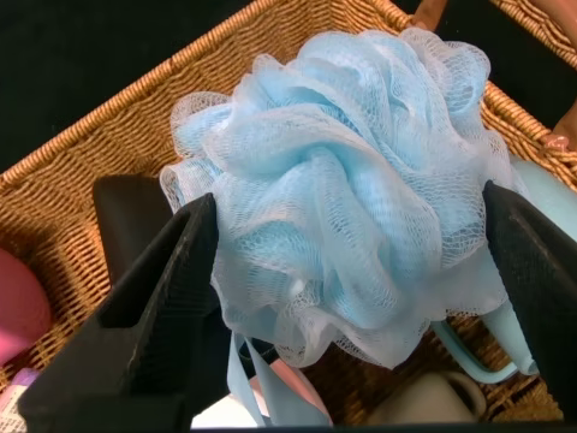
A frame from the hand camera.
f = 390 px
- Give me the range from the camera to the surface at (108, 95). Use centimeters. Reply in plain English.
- Looking through the camera, the surface at (108, 95) is about 36.8 cm away.
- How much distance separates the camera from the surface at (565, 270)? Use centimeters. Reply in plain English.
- Measured from the camera, the surface at (565, 270) is 8.0 cm away.
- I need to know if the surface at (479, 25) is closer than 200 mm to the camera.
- No
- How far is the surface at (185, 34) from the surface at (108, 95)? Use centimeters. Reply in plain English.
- The segment joining the surface at (185, 34) and the surface at (108, 95) has a length of 9.1 cm.
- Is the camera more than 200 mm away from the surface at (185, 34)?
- Yes
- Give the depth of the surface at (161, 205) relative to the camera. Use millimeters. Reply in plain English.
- From where the picture was taken, the surface at (161, 205) is about 209 mm away.
